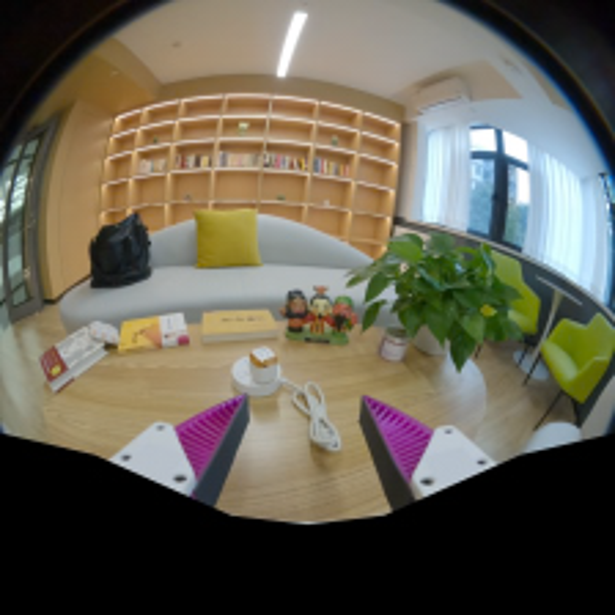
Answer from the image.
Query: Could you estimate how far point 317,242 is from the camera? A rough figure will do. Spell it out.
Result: One hundred fifty-five centimetres.
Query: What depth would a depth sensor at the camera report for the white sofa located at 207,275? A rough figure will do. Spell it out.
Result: One hundred seventeen centimetres.
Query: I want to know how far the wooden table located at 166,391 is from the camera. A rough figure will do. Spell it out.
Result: Thirty-nine centimetres.
